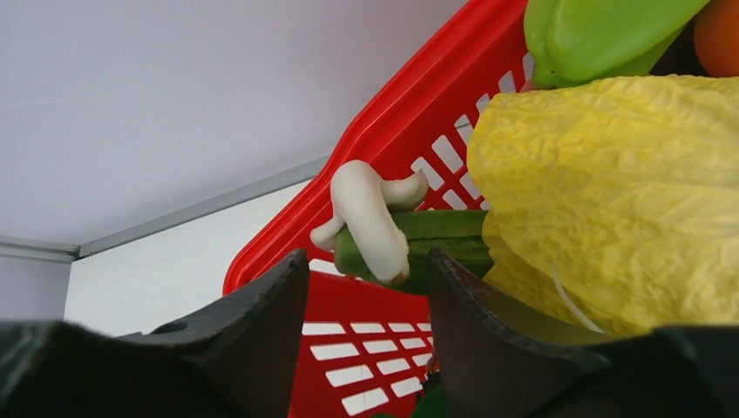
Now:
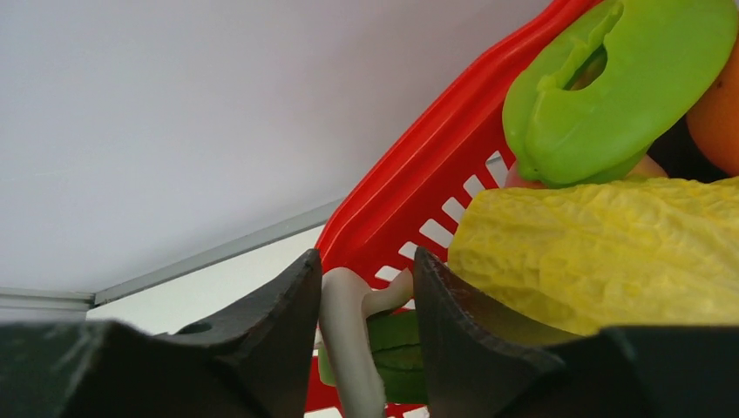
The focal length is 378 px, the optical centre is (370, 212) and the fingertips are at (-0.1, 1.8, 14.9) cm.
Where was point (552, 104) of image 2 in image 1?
[574, 2]
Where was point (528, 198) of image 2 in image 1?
[546, 94]
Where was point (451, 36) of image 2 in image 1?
out of view
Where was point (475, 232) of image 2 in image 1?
[494, 126]
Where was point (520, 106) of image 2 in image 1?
[543, 8]
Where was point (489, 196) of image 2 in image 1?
[507, 97]
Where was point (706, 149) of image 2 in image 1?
[707, 61]
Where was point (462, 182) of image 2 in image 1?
[477, 97]
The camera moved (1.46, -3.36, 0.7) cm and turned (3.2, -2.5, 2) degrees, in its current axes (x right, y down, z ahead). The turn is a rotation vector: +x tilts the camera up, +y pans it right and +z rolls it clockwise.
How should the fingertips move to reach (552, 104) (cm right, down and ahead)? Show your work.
Match in image 1: (574, 2)
Lens distortion: small
Without the rotation = (574, 2) rotated by (-3.2, 2.5, -2) degrees = (582, 17)
Parallax in y = 17 − 104 = -87 px
Pixels from centre = 17 − 212 = -195 px
Depth = (focal length × move down − pixels from centre × move ahead) ÷ parallax = (378 × (-3.36) − (-195) × 0.7) ÷ (-87) = (-1270.08 − (-136.5)) ÷ (-87) = -1133.58 ÷ (-87) = 13.0 cm
Right of the camera = (x − centre x) × depth ÷ focal length = (552 − 370) × 13.0 ÷ 378 = 6.3 cm
Down from the camera = (y − centre y) × depth ÷ focal length = (104 − 212) × 13.0 ÷ 378 = -3.7 cm
Offset = (right, down, depth) − fingertips = (6.3, -3.7, 13.0) − (-0.1, 1.8, 14.9) = (6.4, -5.5, -1.9) cm
Between the fingers? no
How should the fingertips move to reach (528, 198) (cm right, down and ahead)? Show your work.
Match in image 1: (546, 94)
Lens distortion: small
Without the rotation = (546, 94) rotated by (-3.2, 2.5, -2) degrees = (559, 108)
Parallax in y = 108 − 198 = -90 px
Pixels from centre = 108 − 212 = -104 px
Depth = (focal length × move down − pixels from centre × move ahead) ÷ parallax = (378 × (-3.36) − (-104) × 0.7) ÷ (-90) = (-1270.08 − (-72.8)) ÷ (-90) = -1197.28 ÷ (-90) = 13.3 cm
Right of the camera = (x − centre x) × depth ÷ focal length = (528 − 370) × 13.3 ÷ 378 = 5.6 cm
Down from the camera = (y − centre y) × depth ÷ focal length = (198 − 212) × 13.3 ÷ 378 = -0.5 cm
Offset = (right, down, depth) − fingertips = (5.6, -0.5, 13.3) − (-0.1, 1.8, 14.9) = (5.7, -2.3, -1.6) cm
Between the fingers? no
